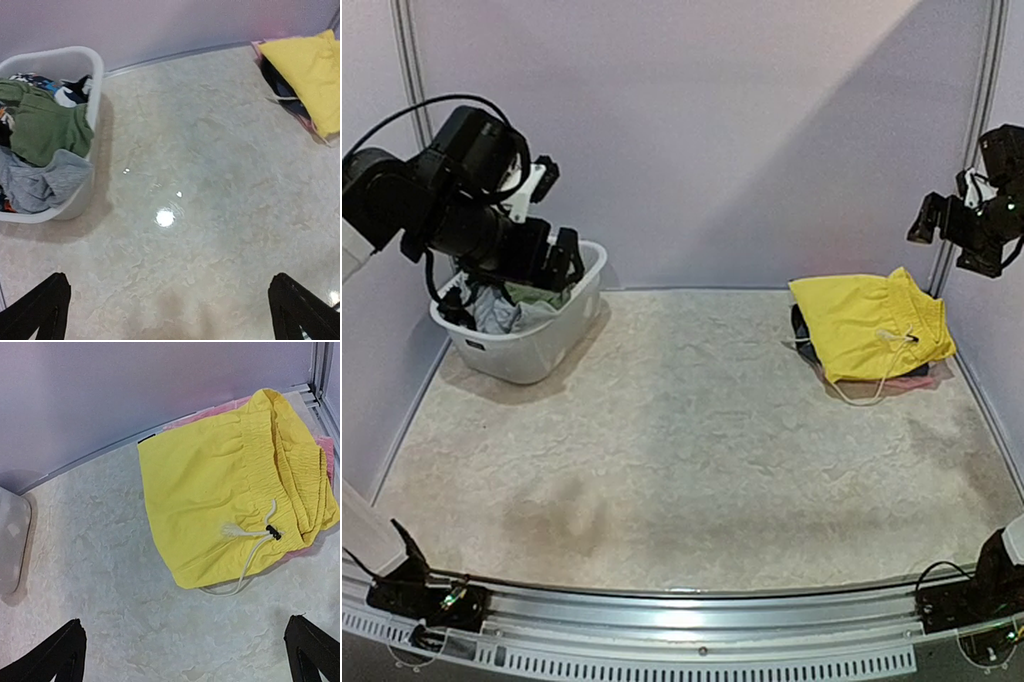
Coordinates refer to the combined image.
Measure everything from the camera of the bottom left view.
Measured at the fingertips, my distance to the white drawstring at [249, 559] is 24.6 centimeters.
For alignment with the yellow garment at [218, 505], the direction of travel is right.
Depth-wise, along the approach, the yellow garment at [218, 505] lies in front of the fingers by 25.8 centimeters.
